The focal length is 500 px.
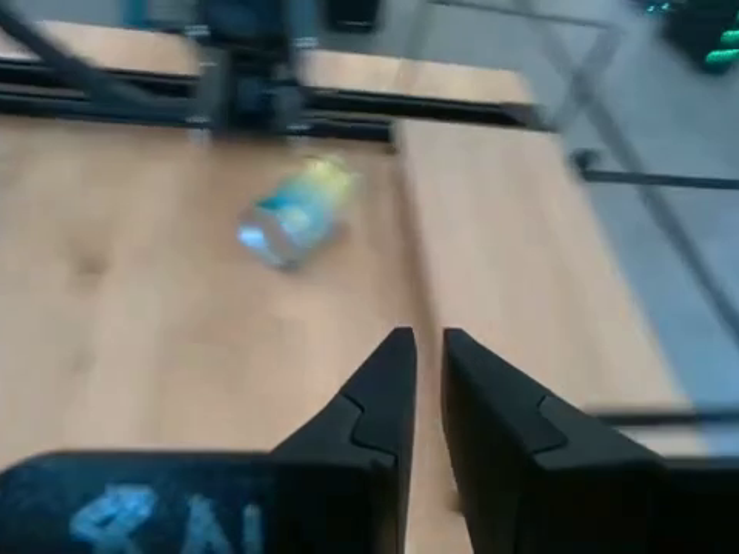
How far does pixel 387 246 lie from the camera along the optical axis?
51.0 cm

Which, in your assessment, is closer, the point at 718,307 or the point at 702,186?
the point at 718,307

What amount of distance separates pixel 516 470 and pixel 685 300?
203.6 cm

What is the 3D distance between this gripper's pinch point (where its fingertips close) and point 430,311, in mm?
363

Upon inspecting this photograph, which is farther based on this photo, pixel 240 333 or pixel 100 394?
pixel 240 333

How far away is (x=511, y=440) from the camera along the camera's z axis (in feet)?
0.219

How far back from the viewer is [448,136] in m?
0.569

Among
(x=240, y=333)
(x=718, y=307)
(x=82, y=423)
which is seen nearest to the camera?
(x=82, y=423)

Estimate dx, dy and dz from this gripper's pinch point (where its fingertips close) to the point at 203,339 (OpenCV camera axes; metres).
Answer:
(-0.148, 0.034, 0.304)

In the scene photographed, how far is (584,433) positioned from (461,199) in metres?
0.460

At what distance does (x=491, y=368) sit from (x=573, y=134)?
8.294 ft

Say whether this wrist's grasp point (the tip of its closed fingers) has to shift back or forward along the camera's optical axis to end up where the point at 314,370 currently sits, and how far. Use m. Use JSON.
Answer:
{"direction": "forward", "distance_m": 0.305}

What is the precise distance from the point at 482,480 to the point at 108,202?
19.57 inches

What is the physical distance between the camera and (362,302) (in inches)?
18.26

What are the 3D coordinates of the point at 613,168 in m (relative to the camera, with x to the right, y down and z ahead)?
(1.096, -0.488, 2.212)

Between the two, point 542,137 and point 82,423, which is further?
point 542,137

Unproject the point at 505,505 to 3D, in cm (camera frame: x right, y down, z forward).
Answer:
(1.9, 3.2, 7.0)

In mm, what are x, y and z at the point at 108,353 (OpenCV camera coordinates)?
(-204, 60, 391)

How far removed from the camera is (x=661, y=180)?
2.213m

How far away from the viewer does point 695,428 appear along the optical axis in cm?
39.3

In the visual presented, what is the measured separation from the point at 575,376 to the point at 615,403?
36 mm

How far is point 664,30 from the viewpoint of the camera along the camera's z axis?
317.3 centimetres

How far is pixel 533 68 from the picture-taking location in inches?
105.22

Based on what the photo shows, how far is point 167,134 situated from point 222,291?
225mm

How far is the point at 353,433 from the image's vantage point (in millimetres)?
63

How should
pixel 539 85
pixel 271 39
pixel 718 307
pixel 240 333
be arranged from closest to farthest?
pixel 240 333 < pixel 271 39 < pixel 718 307 < pixel 539 85

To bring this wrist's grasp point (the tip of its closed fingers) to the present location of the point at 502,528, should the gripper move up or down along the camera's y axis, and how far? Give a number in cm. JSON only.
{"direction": "down", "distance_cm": 1.9}
